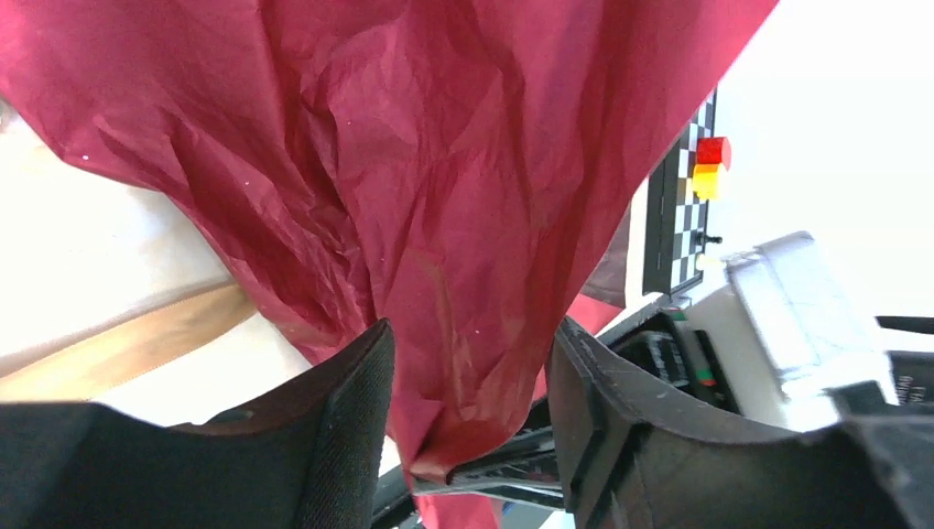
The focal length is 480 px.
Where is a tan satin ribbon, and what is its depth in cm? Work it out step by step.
Position in the image: (138, 346)
Edges: (115, 326), (137, 376)
Size in pixels = √((137 − 115)² + (376 − 326)²) = 55 px
Real size ≈ 2.1 cm
Distance from the camera = focal length × real size / size in pixels = 480 × 2.1 / 55 = 18.3 cm
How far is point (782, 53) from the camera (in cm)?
67.3
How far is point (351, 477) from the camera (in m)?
0.098
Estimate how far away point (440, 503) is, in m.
0.223
